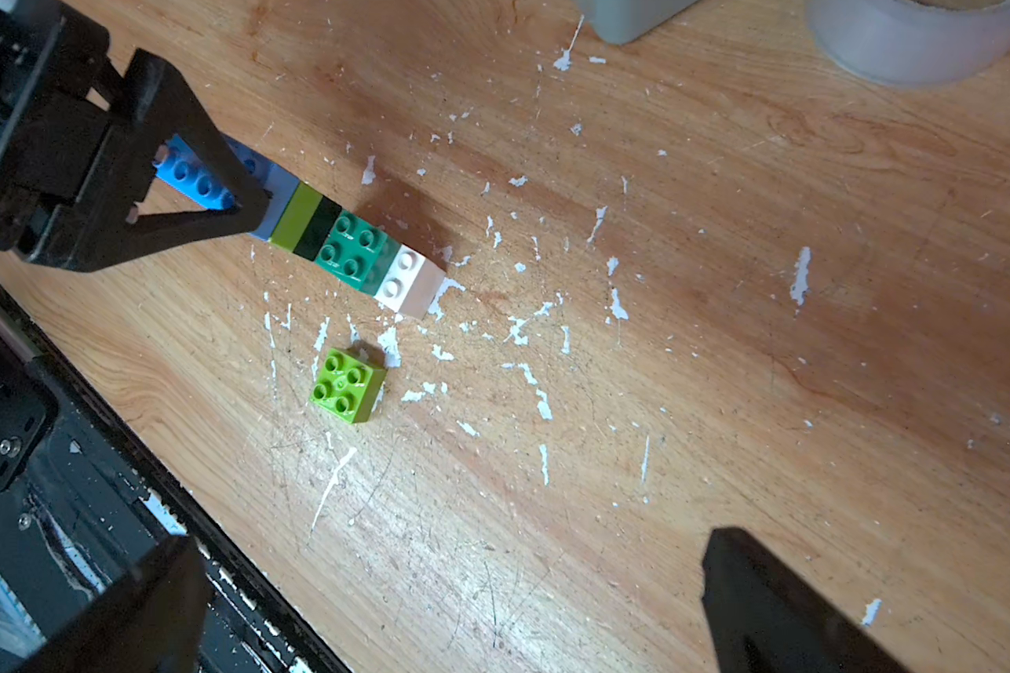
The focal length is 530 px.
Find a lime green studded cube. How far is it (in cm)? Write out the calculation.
Location: (346, 390)
Edge pixels: (317, 376), (375, 400)
Size in pixels = sqrt((375 - 317)**2 + (400 - 376)**2) = 63 px
True size ~ 3.7 cm
Depth = focal length * true size / size in pixels = 530 * 3.7 / 63 = 31.1 cm
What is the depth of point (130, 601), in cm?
7.8
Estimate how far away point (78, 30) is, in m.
0.156
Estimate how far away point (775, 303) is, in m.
0.267
